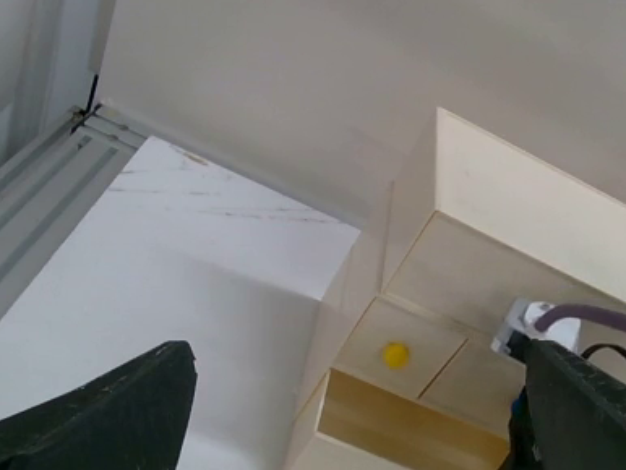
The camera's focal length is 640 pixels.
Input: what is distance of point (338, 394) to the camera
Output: 55.8 centimetres
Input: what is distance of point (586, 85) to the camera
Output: 68.3 centimetres
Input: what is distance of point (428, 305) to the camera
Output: 43.3 centimetres
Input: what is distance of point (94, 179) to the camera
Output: 68.4 centimetres
